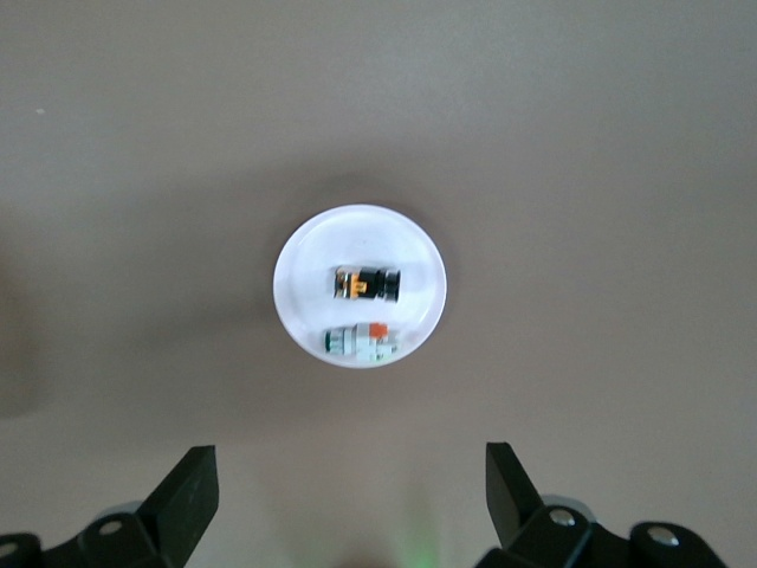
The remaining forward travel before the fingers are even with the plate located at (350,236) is 13.2 in.
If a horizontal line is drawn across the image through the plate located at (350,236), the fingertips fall below it.
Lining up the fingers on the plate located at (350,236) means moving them 0.7 in left and 2.9 in up.
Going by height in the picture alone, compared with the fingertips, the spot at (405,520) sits lower.
